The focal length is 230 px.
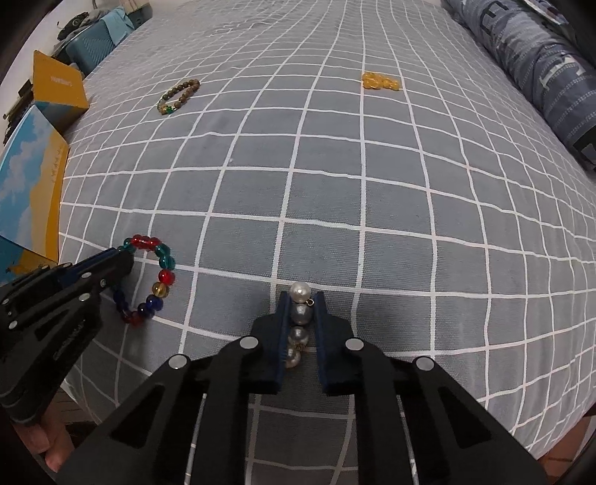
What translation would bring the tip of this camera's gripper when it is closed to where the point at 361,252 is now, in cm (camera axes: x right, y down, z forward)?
(3.2, -3.1, 0.0)

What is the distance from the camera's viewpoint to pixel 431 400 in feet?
0.157

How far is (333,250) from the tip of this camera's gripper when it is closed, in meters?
0.036

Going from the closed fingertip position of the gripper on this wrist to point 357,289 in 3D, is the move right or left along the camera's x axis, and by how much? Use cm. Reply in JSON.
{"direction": "right", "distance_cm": 2.8}

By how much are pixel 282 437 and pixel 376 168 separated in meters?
0.180

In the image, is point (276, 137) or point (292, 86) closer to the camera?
point (276, 137)

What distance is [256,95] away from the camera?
189mm

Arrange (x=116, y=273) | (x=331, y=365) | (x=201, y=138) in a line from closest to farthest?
(x=331, y=365) → (x=116, y=273) → (x=201, y=138)

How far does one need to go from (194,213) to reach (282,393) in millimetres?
124

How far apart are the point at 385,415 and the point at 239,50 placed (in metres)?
0.437

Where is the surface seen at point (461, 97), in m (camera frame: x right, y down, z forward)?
(0.207, -0.190, 0.201)

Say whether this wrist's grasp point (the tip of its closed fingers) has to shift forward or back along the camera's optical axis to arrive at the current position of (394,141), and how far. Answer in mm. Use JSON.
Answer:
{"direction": "forward", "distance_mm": 32}

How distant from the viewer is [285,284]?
0.406 feet

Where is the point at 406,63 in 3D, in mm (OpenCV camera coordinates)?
(154, -269, 239)

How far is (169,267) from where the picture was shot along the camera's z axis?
127 millimetres

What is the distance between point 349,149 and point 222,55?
11.83 inches

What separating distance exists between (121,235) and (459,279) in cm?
24.8

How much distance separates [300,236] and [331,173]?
5.0 centimetres

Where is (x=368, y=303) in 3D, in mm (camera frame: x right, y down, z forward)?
(35, 33, 119)

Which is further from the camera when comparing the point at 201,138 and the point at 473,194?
the point at 201,138

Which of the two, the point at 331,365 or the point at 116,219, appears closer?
the point at 331,365

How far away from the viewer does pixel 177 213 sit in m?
0.142

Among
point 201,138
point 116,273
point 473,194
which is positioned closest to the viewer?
point 116,273

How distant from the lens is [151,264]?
13.1 cm

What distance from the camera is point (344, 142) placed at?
0.525 ft

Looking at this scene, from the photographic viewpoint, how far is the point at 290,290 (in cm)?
11.8

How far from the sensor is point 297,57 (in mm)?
233
